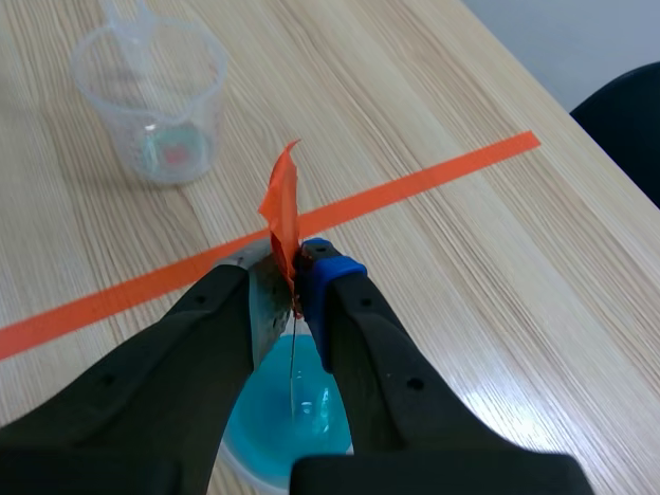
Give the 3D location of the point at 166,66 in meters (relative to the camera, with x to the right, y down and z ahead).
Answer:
(-0.125, -0.139, 0.314)

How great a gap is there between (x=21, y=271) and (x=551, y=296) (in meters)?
0.393

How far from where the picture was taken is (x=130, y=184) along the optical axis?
320mm

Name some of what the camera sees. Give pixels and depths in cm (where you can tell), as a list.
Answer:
- tag (282, 209)
- blue liquid (282, 417): 25.3 cm

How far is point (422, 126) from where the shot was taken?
39.7cm

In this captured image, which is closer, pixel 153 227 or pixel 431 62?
pixel 153 227

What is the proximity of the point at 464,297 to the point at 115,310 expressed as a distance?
0.252 m

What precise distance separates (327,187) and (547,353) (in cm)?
21.6

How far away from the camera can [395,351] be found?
74 mm

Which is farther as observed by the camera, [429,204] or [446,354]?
[429,204]

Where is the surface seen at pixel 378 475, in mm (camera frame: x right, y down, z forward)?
(5, 24, 44)

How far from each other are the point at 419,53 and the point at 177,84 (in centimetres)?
26.0

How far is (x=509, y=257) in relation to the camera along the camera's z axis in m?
0.344

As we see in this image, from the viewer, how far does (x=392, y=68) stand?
1.408 ft

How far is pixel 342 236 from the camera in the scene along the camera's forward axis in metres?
0.329

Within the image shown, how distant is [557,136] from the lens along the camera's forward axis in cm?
42.0

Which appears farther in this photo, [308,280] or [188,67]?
[188,67]

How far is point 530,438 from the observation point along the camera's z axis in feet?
0.919
